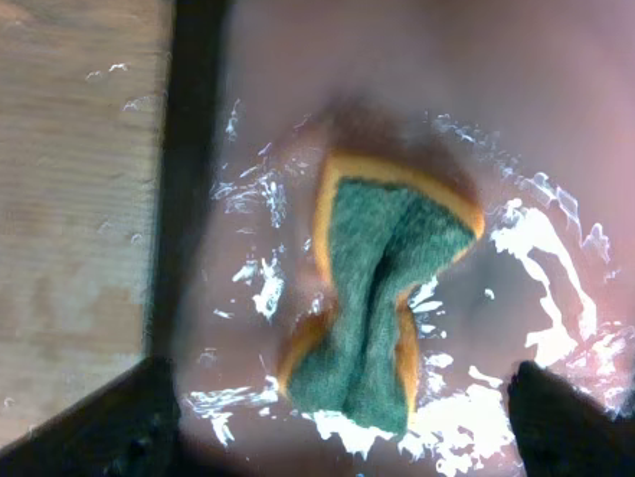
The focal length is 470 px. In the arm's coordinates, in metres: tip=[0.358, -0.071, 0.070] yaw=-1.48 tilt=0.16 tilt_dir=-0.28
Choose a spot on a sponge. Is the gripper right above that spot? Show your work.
Sponge: at (398, 225)
Where the gripper would land: (328, 268)
Error right in the image ≈ 0.022 m
Error up in the image ≈ 0.016 m
Image right, in the arm's axes = (cos(yaw), sin(yaw)) = (cos(-1.48), sin(-1.48)) = (0.091, -0.996)
Image up, in the arm's axes = (-sin(yaw), cos(yaw)) = (0.996, 0.091)
Move = error right × image right + error up × image up = 0.022 × (0.091, -0.996) + 0.016 × (0.996, 0.091) = (0.018, -0.020) m
Goal = tip + move = (0.358, -0.071) + (0.018, -0.020) = (0.376, -0.091) m
Distance to move = √(0.018² + (-0.020)²) = 0.027 m
Lined up (within 0.02 m)? 0.027 ≥ 0.02, so no
